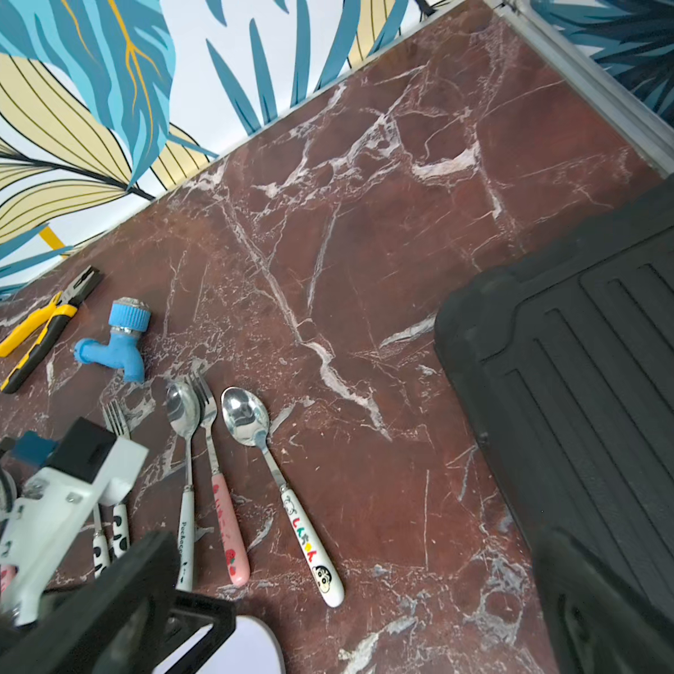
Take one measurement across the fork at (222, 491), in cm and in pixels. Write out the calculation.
Actual size: about 18.9 cm
Opposite edges: (197, 368), (242, 586)
Size in the image = sqrt((242 - 197)^2 + (586 - 368)^2) = 223 px
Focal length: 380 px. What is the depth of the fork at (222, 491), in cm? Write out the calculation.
Distance from the camera = focal length * actual size / size in the image = 380 * 18.9 / 223 = 32.2 cm
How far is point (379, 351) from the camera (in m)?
0.33
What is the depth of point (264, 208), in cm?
43.2
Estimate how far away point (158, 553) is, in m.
0.09
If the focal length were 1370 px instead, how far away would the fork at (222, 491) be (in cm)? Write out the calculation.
Distance from the camera = focal length * actual size / size in the image = 1370 * 18.9 / 223 = 116.1 cm
